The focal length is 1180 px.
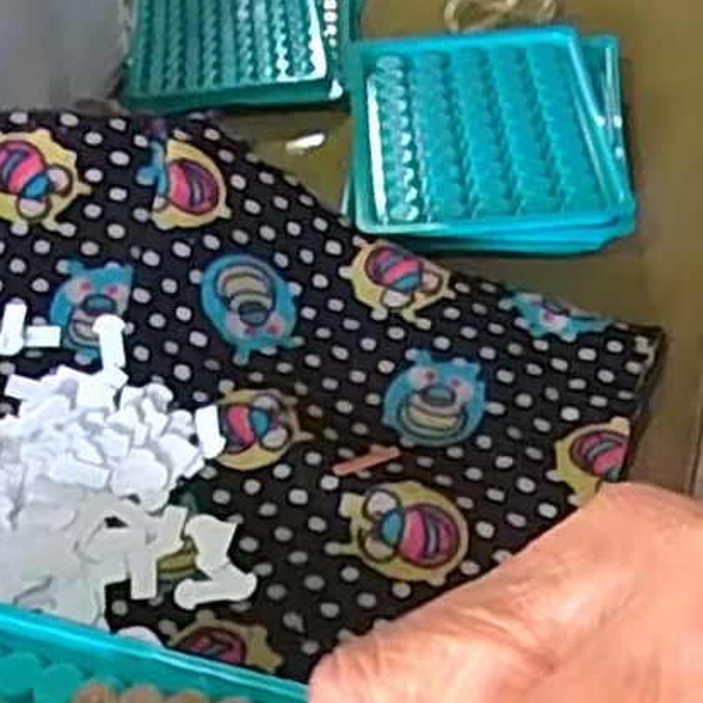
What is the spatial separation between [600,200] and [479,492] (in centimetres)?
13.1

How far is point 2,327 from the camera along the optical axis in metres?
0.379

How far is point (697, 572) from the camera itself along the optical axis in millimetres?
158

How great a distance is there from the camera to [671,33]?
53.5 centimetres

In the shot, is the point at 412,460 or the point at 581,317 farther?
the point at 581,317

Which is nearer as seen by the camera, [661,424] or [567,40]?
[661,424]

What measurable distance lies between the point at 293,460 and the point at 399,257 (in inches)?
3.46

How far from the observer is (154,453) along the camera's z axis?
35.8 cm

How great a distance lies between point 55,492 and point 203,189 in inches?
4.31

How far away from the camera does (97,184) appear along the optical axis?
38.0 centimetres

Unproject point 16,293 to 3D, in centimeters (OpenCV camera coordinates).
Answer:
(-10.8, -1.9, 38.0)

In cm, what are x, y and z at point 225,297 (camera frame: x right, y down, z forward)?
(-4.1, -1.8, 38.2)

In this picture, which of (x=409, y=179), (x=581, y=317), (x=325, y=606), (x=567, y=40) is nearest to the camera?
(x=325, y=606)

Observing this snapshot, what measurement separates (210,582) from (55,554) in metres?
0.045

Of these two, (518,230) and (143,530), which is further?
(518,230)

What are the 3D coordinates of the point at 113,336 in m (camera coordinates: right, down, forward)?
(-0.076, -0.005, 0.377)

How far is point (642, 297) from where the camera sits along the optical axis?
40.7cm

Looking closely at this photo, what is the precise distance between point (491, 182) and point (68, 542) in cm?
19.8

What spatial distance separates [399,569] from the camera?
32.7cm

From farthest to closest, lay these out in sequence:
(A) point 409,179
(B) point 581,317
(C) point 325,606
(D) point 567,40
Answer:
1. (D) point 567,40
2. (A) point 409,179
3. (B) point 581,317
4. (C) point 325,606

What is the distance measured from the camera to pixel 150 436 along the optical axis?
1.188ft

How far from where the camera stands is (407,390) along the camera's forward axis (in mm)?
369

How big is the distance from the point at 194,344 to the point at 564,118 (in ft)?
0.583
